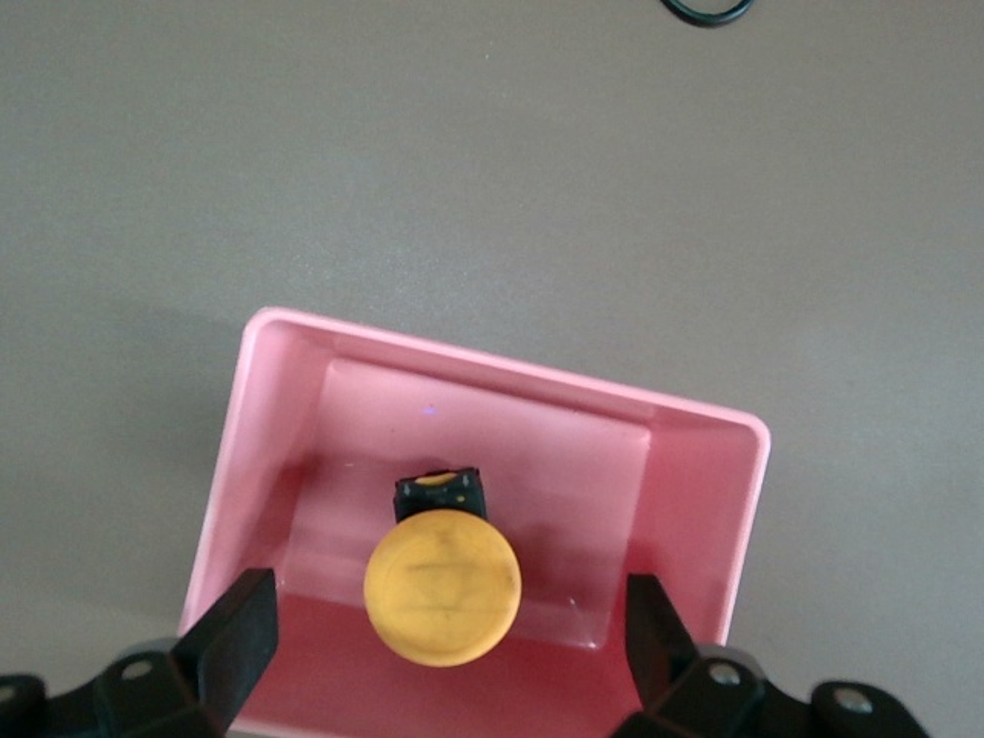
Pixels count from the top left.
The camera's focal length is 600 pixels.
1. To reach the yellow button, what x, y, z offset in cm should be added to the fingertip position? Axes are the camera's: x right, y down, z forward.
(-0.2, -0.6, -2.0)
